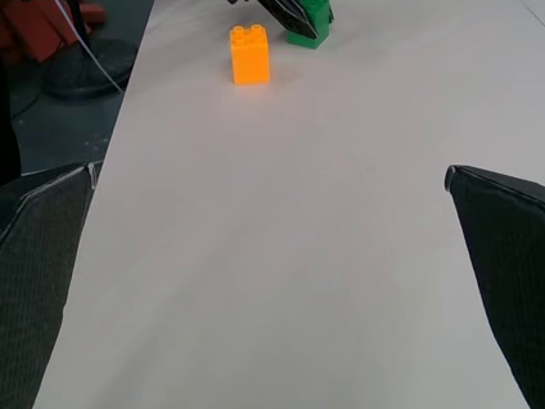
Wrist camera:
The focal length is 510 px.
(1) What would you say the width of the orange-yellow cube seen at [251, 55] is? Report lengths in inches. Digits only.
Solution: 1.3
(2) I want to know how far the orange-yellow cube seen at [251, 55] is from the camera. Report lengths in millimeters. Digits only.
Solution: 425
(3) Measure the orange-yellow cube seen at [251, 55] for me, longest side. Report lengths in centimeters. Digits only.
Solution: 5.0
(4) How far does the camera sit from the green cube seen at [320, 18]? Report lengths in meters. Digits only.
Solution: 0.459
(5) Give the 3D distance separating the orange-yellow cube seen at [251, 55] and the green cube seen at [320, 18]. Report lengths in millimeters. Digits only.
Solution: 82
